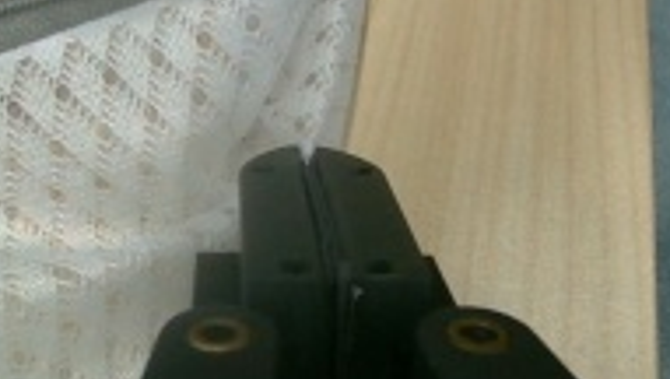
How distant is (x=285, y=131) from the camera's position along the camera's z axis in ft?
0.391

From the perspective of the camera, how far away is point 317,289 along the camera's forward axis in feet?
0.250

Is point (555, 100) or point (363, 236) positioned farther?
point (555, 100)

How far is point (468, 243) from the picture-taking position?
0.126 meters

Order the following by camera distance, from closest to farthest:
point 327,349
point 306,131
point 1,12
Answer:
1. point 327,349
2. point 1,12
3. point 306,131

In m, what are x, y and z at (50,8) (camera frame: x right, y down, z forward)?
(-0.039, -0.025, 0.101)

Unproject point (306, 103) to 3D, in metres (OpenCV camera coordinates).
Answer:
(-0.005, -0.014, 0.125)

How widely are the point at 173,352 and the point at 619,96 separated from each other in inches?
4.15

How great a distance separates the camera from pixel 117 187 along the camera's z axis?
11.2cm

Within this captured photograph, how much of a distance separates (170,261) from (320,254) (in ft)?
0.100

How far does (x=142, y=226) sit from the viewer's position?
0.351 feet

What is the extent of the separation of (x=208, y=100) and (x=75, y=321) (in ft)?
0.145

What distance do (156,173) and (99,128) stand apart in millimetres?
14

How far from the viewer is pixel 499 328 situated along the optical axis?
2.90 inches

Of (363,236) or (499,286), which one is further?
(499,286)

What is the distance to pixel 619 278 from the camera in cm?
13.0

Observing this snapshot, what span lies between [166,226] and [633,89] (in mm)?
89

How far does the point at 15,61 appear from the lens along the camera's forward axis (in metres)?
0.098

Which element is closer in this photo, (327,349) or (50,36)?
(327,349)

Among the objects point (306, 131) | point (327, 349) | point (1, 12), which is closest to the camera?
point (327, 349)

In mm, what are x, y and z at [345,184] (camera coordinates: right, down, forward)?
(1, -1, 95)

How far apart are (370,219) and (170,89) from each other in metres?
0.051

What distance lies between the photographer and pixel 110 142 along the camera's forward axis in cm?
11.9
